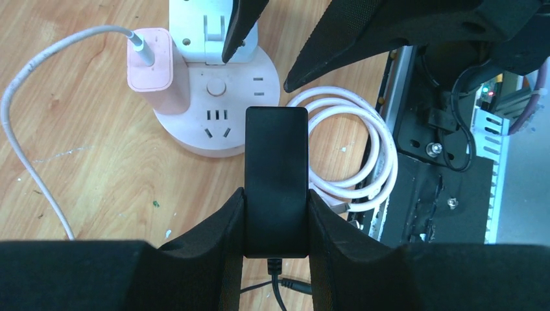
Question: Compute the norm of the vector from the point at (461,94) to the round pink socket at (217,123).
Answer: 22.5cm

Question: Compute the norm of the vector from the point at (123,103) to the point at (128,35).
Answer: 10.5cm

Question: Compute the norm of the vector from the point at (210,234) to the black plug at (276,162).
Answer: 5.2cm

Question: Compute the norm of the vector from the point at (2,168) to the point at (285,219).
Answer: 23.3cm

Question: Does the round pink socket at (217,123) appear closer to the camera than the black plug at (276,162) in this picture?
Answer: no

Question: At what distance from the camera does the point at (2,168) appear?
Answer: 21.2cm.

